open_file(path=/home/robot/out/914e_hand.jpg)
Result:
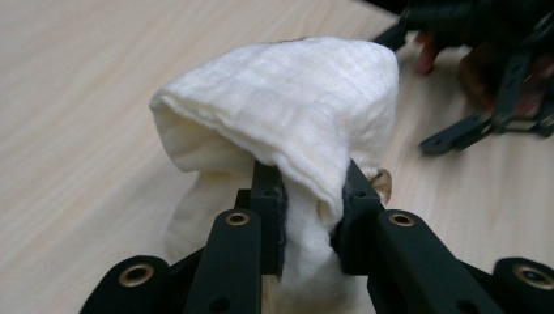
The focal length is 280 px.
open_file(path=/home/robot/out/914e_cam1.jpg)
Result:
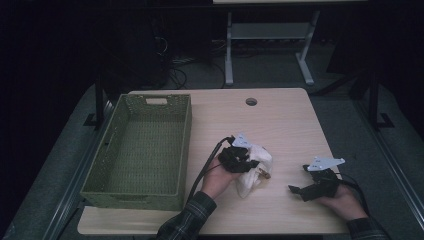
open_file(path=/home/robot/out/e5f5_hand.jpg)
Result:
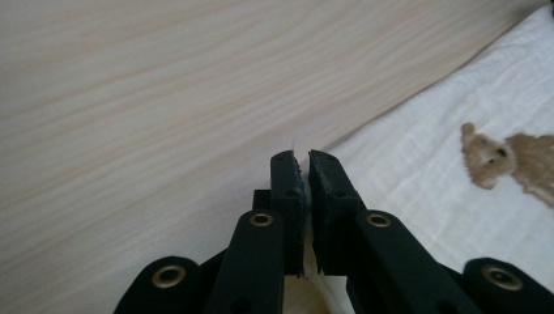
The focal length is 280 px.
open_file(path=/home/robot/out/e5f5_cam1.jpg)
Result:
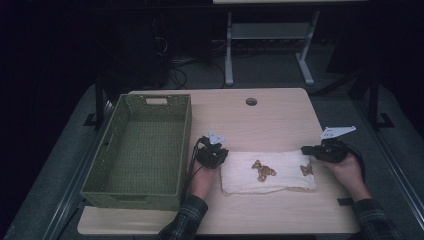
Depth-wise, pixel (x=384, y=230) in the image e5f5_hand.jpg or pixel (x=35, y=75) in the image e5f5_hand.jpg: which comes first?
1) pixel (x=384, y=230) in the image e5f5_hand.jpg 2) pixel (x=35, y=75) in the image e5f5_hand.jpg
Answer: 1) pixel (x=384, y=230) in the image e5f5_hand.jpg
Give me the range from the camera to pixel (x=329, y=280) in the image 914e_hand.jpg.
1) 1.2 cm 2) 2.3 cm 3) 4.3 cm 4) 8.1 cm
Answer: 4) 8.1 cm
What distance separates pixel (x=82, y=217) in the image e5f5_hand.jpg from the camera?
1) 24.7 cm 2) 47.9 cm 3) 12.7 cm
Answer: 3) 12.7 cm
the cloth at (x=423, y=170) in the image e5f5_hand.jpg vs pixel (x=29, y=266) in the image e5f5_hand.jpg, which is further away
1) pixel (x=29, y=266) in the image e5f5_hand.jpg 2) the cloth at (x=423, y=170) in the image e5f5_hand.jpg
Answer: 2) the cloth at (x=423, y=170) in the image e5f5_hand.jpg
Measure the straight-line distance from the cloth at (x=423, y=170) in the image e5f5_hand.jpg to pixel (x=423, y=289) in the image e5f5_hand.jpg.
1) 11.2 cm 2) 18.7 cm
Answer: 1) 11.2 cm
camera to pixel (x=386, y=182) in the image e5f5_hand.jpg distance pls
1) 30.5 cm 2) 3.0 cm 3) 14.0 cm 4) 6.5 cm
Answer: 3) 14.0 cm
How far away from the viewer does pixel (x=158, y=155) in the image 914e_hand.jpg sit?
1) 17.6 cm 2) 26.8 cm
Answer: 1) 17.6 cm
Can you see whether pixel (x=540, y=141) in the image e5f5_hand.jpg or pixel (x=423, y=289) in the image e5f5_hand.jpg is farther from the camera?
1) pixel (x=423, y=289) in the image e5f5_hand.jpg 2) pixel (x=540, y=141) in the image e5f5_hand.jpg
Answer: 2) pixel (x=540, y=141) in the image e5f5_hand.jpg
